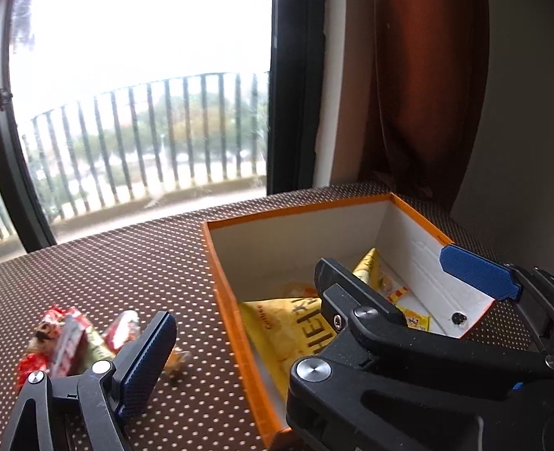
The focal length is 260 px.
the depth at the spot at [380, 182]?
The depth is 67.5 centimetres.
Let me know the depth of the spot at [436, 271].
I'd estimate 29.8 centimetres.
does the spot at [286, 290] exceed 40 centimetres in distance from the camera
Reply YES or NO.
NO
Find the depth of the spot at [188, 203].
Approximately 67.6 centimetres.
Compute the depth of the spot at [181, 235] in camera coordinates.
Close to 43.8 centimetres.
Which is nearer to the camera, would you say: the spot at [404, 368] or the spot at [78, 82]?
That's the spot at [404, 368].
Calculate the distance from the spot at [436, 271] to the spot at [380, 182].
roughly 42.5 centimetres
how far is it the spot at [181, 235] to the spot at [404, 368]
It's about 43.1 centimetres.
